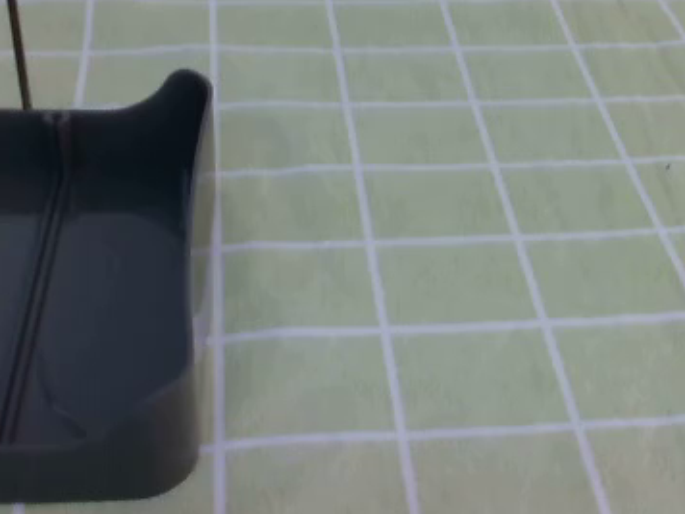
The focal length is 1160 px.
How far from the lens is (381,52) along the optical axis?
507mm

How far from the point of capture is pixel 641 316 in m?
0.388

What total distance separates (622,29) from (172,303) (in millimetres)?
265

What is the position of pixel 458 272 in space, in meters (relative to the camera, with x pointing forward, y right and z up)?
(0.400, 0.040, -0.005)

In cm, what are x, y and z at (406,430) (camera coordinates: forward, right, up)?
(34.6, 1.9, -5.2)

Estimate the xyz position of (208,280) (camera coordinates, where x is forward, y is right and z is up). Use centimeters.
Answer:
(39.1, -4.4, -0.8)

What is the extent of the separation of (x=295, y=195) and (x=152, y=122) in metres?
0.057

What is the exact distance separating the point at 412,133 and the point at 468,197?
44 mm

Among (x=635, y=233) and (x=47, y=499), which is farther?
(x=635, y=233)

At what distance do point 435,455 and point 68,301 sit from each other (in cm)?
13.1

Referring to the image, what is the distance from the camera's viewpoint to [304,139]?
455 millimetres

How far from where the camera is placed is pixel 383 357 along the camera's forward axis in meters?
0.368

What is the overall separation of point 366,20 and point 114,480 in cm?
27.8

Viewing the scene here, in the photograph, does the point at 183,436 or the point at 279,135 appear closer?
the point at 183,436

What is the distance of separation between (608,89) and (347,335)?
19.1 cm

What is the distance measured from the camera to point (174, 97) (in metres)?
0.412

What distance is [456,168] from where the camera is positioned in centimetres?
44.6

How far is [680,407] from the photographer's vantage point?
1.177 feet

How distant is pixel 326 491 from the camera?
1.077ft

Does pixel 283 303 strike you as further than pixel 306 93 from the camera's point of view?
No

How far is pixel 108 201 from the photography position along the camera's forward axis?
0.421m
